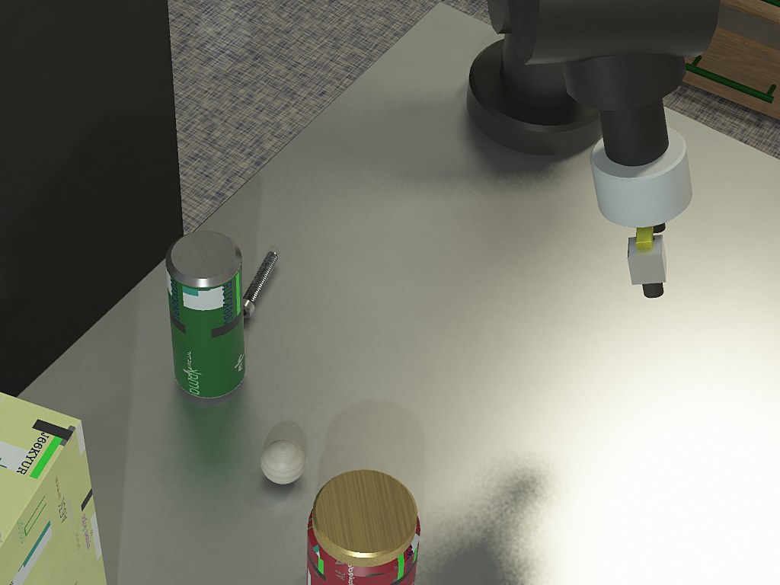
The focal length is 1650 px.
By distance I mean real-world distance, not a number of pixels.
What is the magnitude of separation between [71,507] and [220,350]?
0.257m

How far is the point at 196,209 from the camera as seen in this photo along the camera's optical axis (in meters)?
2.326

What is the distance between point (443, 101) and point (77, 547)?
621mm

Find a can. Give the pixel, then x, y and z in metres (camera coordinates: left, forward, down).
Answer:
(206,313), at (0.128, 1.159, 0.015)

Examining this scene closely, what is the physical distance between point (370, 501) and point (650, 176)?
0.900 feet

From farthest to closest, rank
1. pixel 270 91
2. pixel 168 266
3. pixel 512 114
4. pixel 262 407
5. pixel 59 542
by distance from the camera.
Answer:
1. pixel 270 91
2. pixel 512 114
3. pixel 262 407
4. pixel 168 266
5. pixel 59 542

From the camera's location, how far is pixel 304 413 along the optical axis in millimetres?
1233

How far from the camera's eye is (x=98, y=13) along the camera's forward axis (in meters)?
1.715

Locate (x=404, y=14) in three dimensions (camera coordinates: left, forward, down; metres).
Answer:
(-0.022, 2.629, -0.443)

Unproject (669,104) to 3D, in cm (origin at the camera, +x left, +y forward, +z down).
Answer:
(-42.6, 251.8, -28.6)

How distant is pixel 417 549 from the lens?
1077mm

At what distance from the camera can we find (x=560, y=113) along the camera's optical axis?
141.1 cm

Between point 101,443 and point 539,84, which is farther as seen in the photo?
point 539,84

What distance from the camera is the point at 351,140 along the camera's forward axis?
142.7 centimetres

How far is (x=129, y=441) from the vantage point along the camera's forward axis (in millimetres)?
1208

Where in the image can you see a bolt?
(258, 283)

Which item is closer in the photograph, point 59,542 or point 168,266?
point 59,542

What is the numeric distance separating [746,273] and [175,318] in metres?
0.476

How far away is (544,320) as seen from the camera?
1.304m
